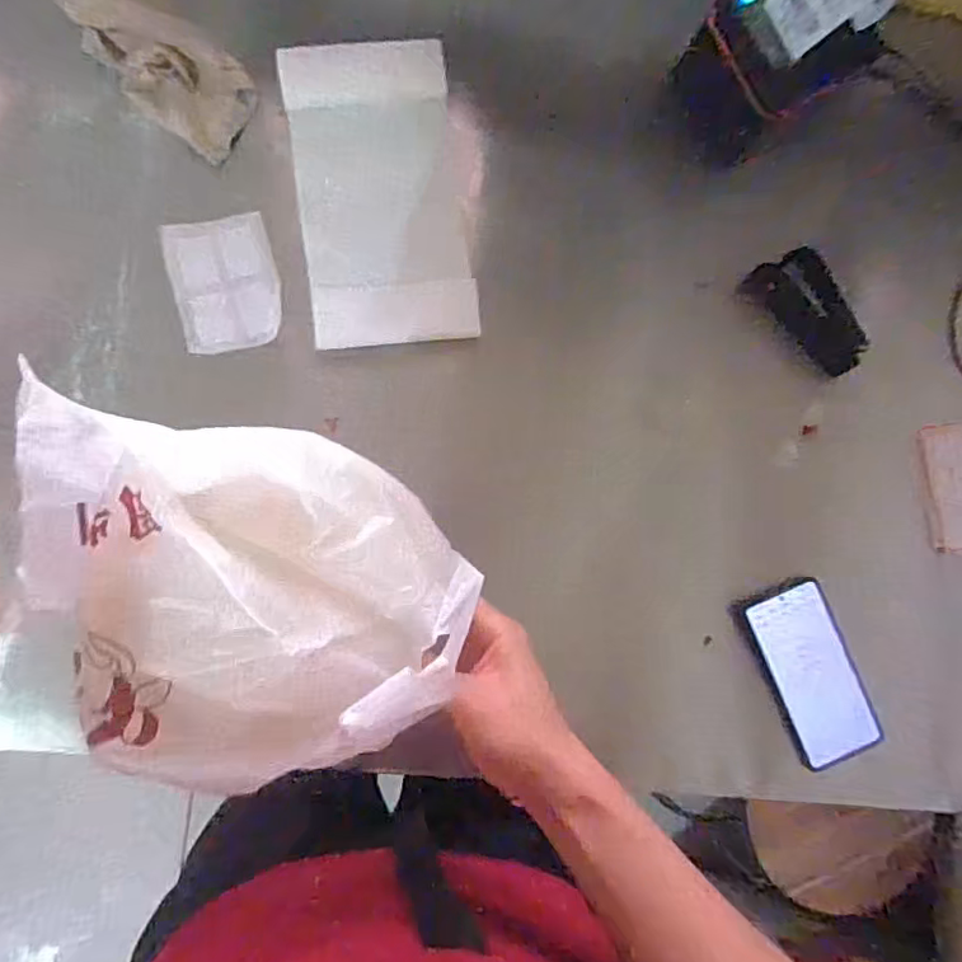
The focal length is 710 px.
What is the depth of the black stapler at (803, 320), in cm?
69.3
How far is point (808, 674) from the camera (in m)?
0.65
